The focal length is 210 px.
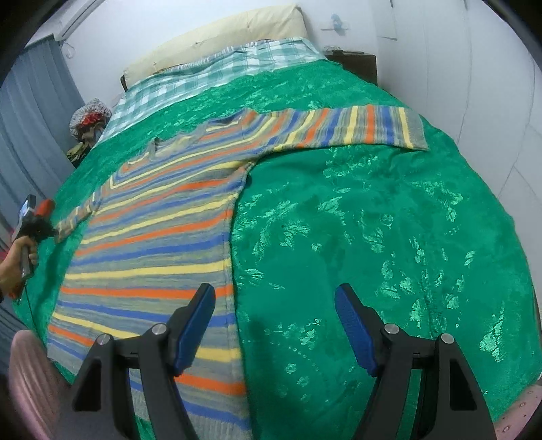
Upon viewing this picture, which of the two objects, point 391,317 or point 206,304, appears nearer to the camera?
point 206,304

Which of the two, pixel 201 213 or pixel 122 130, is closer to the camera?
pixel 201 213

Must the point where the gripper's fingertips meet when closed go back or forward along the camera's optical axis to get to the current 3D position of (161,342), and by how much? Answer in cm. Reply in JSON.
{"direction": "back", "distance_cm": 6.6}

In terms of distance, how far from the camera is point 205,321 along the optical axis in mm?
94

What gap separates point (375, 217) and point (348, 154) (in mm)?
100

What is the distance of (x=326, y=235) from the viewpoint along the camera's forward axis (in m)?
0.179

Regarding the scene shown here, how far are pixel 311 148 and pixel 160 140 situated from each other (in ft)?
1.343

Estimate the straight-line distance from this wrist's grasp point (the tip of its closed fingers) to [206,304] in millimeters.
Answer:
47

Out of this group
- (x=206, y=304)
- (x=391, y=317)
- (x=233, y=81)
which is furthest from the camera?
(x=233, y=81)

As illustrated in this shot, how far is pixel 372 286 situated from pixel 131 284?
0.813ft

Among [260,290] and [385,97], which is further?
[385,97]

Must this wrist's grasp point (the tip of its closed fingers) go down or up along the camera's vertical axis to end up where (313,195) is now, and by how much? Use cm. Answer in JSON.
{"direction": "up", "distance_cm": 7.5}

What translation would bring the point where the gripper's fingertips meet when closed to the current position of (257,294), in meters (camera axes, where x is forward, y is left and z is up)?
(0.033, 0.015, -0.014)

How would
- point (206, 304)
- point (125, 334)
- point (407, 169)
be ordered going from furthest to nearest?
point (407, 169) > point (125, 334) > point (206, 304)

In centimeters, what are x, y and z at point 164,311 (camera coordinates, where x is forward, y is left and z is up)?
(16.8, 10.4, -7.5)

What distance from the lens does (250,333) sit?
0.143m

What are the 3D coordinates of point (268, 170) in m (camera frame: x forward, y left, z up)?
(0.255, 0.008, 0.079)

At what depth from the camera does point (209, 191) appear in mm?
257

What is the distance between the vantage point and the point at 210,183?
0.267 meters

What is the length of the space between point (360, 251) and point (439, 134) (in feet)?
0.815

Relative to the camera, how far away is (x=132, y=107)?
1.156 m

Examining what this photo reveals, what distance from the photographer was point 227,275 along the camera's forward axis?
177 millimetres

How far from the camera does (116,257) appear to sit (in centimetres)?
23.1

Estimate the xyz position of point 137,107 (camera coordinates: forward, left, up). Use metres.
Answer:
(1.136, 1.062, 0.971)

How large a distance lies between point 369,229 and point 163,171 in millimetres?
357

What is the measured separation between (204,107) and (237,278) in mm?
630

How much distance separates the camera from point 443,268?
0.125 m
